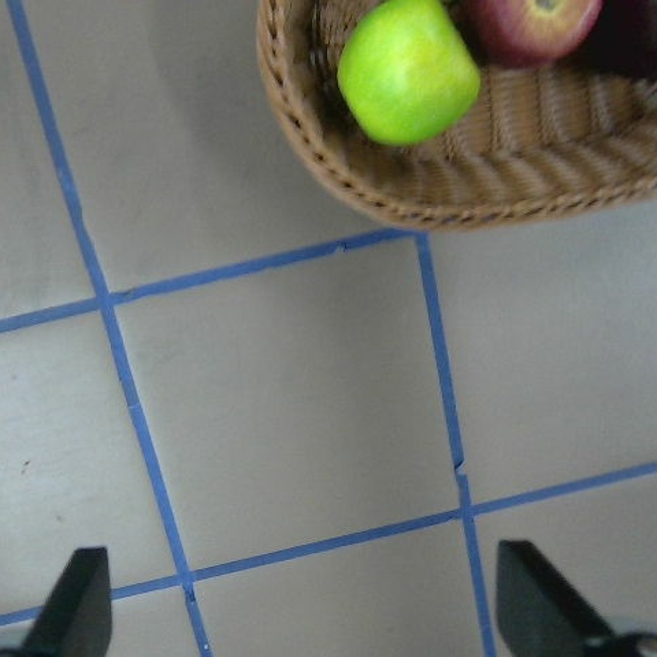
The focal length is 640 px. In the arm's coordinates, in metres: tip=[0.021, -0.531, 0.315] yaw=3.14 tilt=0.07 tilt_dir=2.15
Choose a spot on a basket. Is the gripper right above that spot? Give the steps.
Basket: at (560, 140)
Spot straight below the gripper: (251, 333)
Error right in the image ~ 0.217 m
Error up in the image ~ 0.133 m
Image right, in the arm's axes = (cos(yaw), sin(yaw)) = (cos(3.14), sin(3.14)) = (-1.000, 0.002)
Image up, in the arm's axes = (-sin(yaw), cos(yaw)) = (-0.002, -1.000)
Move = error right * image right + error up * image up = 0.217 * (-1.000, 0.002) + 0.133 * (-0.002, -1.000) = (-0.217, -0.133) m
Target = tip + move = (0.021, -0.531) + (-0.217, -0.133) = (-0.196, -0.664) m
Length of the move = sqrt((-0.217)**2 + (-0.133)**2) = 0.255 m
Lined up (within 0.02 m)? 0.255 >= 0.02, so no
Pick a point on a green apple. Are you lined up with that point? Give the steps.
Green apple: at (408, 75)
Spot straight below the gripper: (251, 333)
Error right in the image ~ 0.090 m
Error up in the image ~ 0.162 m
Image right, in the arm's axes = (cos(yaw), sin(yaw)) = (cos(3.14), sin(3.14)) = (-1.000, 0.002)
Image up, in the arm's axes = (-sin(yaw), cos(yaw)) = (-0.002, -1.000)
Move = error right * image right + error up * image up = 0.090 * (-1.000, 0.002) + 0.162 * (-0.002, -1.000) = (-0.090, -0.162) m
Target = tip + move = (0.021, -0.531) + (-0.090, -0.162) = (-0.069, -0.693) m
Length of the move = sqrt((-0.090)**2 + (-0.162)**2) = 0.185 m
Lined up (within 0.02 m)? 0.185 >= 0.02, so no
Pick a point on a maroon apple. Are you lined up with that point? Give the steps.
Maroon apple: at (637, 40)
Spot straight below the gripper: (251, 333)
Error right in the image ~ 0.230 m
Error up in the image ~ 0.183 m
Image right, in the arm's axes = (cos(yaw), sin(yaw)) = (cos(3.14), sin(3.14)) = (-1.000, 0.002)
Image up, in the arm's axes = (-sin(yaw), cos(yaw)) = (-0.002, -1.000)
Move = error right * image right + error up * image up = 0.230 * (-1.000, 0.002) + 0.183 * (-0.002, -1.000) = (-0.230, -0.183) m
Target = tip + move = (0.021, -0.531) + (-0.230, -0.183) = (-0.209, -0.714) m
Length of the move = sqrt((-0.230)**2 + (-0.183)**2) = 0.294 m
Lined up (within 0.02 m)? 0.294 >= 0.02, so no
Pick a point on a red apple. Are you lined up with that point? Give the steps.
Red apple: at (520, 33)
Spot straight below the gripper: (251, 333)
Error right in the image ~ 0.156 m
Error up in the image ~ 0.185 m
Image right, in the arm's axes = (cos(yaw), sin(yaw)) = (cos(3.14), sin(3.14)) = (-1.000, 0.002)
Image up, in the arm's axes = (-sin(yaw), cos(yaw)) = (-0.002, -1.000)
Move = error right * image right + error up * image up = 0.156 * (-1.000, 0.002) + 0.185 * (-0.002, -1.000) = (-0.156, -0.185) m
Target = tip + move = (0.021, -0.531) + (-0.156, -0.185) = (-0.135, -0.716) m
Length of the move = sqrt((-0.156)**2 + (-0.185)**2) = 0.242 m
Lined up (within 0.02 m)? 0.242 >= 0.02, so no
